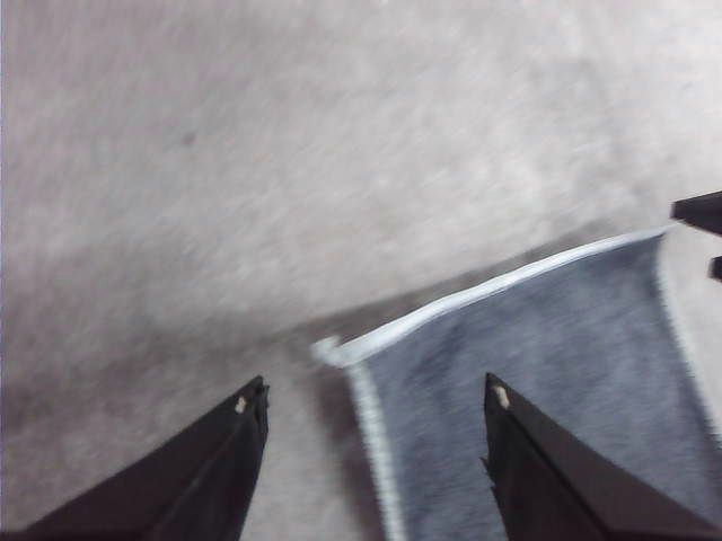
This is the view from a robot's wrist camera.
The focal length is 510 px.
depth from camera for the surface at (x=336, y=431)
around 16.9 centimetres
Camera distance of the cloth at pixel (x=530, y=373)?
around 23.1 centimetres
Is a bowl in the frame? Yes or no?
no
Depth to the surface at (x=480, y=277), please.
around 23.0 centimetres
